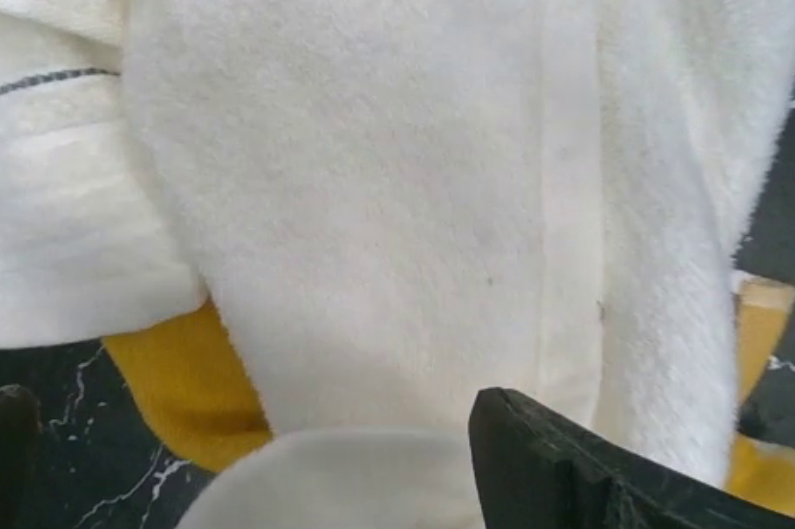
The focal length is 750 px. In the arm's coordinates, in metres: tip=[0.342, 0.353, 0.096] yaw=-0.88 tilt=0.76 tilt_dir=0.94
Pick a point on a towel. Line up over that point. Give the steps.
Towel: pixel (389, 120)
Spot straight below the gripper: (286, 365)
Offset right in the picture ≈ 0.024 m
Offset up in the picture ≈ 0.058 m
Picture right, in the arm's axes = (cos(yaw), sin(yaw)) = (cos(-0.88), sin(-0.88)) = (0.637, -0.771)
Picture up, in the arm's axes = (-sin(yaw), cos(yaw)) = (0.771, 0.637)
Move = offset right × picture right + offset up × picture up = 0.024 × (0.637, -0.771) + 0.058 × (0.771, 0.637) = (0.060, 0.018) m
Target = tip + move = (0.342, 0.353) + (0.060, 0.018) = (0.402, 0.371) m
Length of the move = √(0.060² + 0.018²) = 0.063 m
Lined up before moving (within 0.02 m)? 0.063 ≥ 0.02, so no
